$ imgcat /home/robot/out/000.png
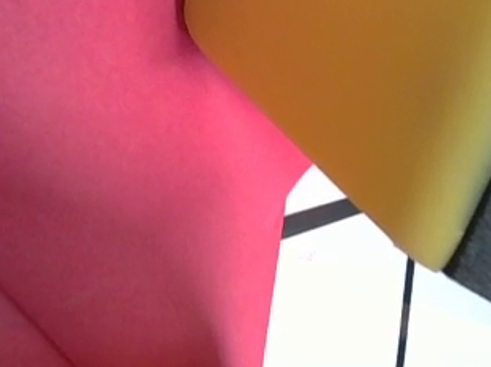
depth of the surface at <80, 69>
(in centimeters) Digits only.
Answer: 6.8
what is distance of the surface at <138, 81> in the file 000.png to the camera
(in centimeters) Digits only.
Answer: 7.4
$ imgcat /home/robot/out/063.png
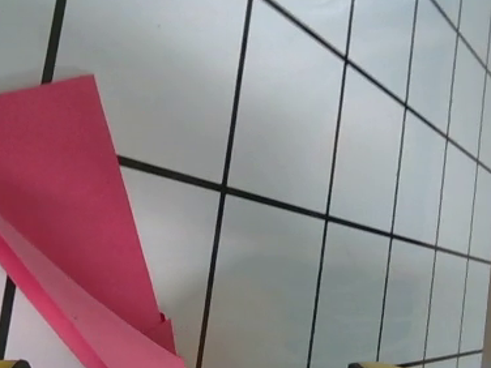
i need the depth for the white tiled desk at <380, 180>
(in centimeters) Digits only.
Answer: 38.2
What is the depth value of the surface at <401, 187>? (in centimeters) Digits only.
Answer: 41.2
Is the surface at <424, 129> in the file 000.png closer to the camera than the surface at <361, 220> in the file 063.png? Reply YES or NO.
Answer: YES
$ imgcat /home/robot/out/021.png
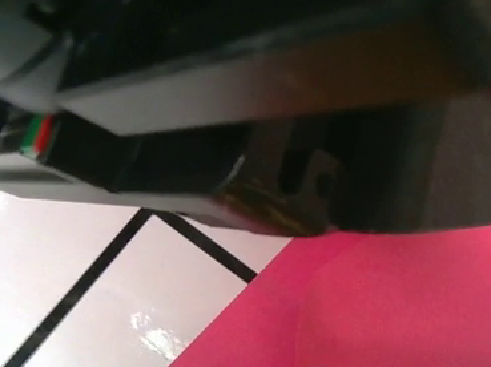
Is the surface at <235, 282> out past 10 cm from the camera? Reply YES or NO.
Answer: YES
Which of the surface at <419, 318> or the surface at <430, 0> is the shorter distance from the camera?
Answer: surface at <430, 0>
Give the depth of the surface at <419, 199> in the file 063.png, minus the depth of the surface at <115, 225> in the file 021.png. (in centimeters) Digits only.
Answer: 29.4
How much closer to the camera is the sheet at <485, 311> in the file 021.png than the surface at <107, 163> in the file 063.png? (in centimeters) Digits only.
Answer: 4.1
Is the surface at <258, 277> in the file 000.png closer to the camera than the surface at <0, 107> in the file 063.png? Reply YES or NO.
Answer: YES
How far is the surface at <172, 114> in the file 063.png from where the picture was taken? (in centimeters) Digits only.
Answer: 21.6
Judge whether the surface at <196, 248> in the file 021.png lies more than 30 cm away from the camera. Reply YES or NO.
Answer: NO
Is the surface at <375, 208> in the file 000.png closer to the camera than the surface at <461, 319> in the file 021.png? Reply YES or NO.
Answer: YES
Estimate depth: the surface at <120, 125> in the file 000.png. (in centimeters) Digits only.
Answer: 7.4
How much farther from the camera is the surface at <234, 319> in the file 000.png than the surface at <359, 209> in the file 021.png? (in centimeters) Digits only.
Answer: 3.6
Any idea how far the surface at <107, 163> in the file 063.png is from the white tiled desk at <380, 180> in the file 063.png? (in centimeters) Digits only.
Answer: 24.2
